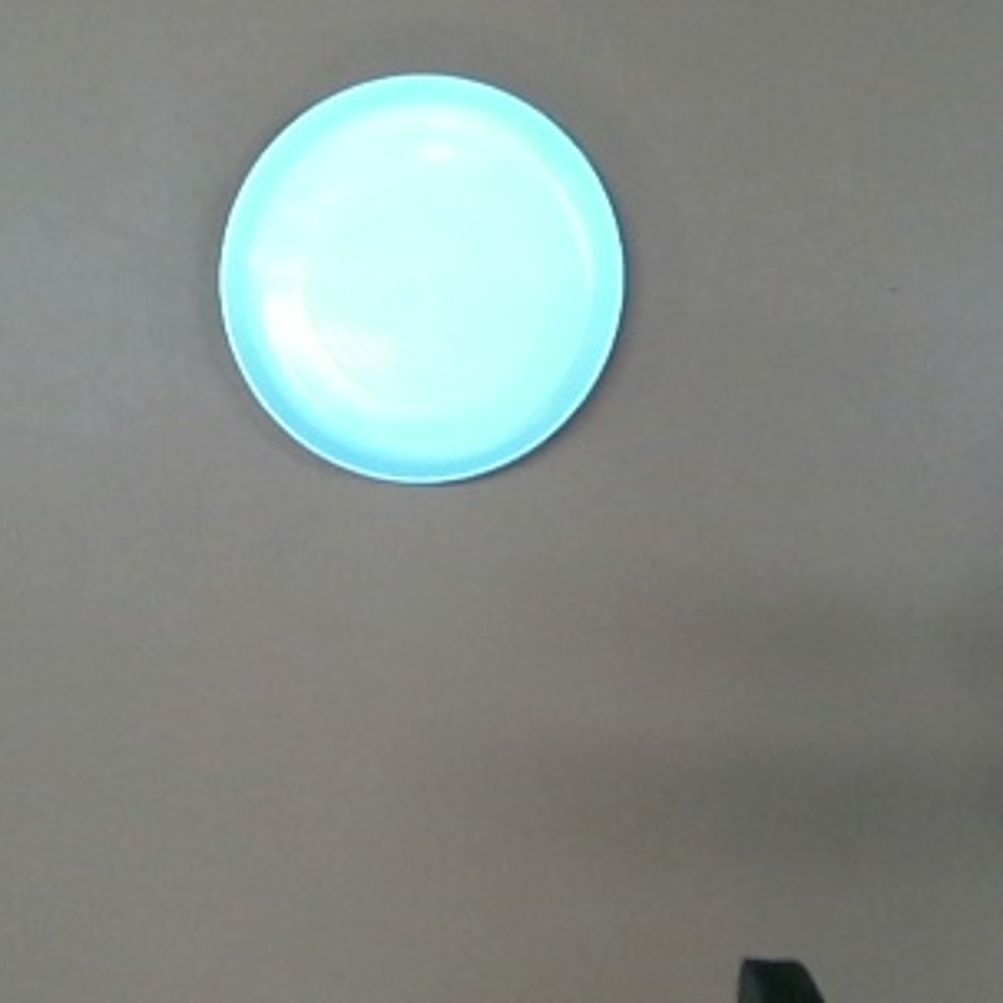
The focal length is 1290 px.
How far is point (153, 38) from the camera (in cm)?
59.9
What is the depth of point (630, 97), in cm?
59.5
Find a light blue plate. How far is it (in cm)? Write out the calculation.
Location: (422, 253)
Edge pixels: (423, 77), (423, 481)
Span in pixels = 481 - 77 = 404 px
Real span ≈ 18.4 cm
Distance = focal length · real span / span in pixels = 1290 · 18.4 / 404 = 58.8 cm
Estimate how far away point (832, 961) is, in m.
0.63
